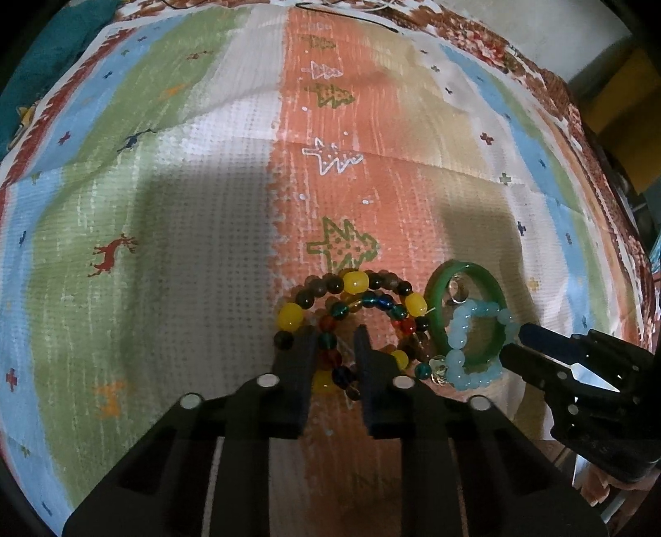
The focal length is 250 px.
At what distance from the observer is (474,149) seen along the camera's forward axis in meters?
0.21

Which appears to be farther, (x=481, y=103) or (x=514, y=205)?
(x=481, y=103)

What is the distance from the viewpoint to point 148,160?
0.12 meters

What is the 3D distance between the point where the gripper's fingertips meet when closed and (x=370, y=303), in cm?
2.8

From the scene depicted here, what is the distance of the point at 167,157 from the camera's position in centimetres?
12.5

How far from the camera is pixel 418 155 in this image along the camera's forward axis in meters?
0.19

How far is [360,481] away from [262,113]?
0.24 meters

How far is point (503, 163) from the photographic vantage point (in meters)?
0.22

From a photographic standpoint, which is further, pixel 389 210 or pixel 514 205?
pixel 514 205

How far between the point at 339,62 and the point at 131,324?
302 millimetres

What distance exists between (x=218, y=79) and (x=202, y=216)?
148 mm

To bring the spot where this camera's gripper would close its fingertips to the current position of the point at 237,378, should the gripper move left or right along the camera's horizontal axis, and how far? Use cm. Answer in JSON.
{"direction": "left", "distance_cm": 4.6}

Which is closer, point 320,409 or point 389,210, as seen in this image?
point 320,409

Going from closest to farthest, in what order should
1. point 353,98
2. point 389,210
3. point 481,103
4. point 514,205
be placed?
point 389,210 → point 353,98 → point 514,205 → point 481,103

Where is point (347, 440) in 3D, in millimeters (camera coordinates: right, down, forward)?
(6, 86, 111)

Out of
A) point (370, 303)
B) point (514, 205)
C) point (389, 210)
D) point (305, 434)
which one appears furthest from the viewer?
point (514, 205)

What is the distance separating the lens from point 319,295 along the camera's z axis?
0.432 feet

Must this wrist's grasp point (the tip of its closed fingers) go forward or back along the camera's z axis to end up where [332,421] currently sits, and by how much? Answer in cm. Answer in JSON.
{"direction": "back", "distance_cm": 1.8}

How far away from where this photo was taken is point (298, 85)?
6.53 inches

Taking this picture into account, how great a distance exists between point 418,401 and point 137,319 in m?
0.13

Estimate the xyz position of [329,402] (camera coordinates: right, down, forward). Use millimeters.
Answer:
(-3, 64, 115)

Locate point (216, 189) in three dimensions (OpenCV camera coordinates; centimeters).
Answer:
(-7.0, -4.9, 13.3)

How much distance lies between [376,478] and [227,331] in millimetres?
117

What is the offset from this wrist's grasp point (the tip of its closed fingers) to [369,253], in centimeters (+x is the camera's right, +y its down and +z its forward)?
(2.1, -4.6, 1.7)

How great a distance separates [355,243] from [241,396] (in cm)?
10.5

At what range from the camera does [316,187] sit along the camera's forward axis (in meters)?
0.15

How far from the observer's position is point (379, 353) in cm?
9.5
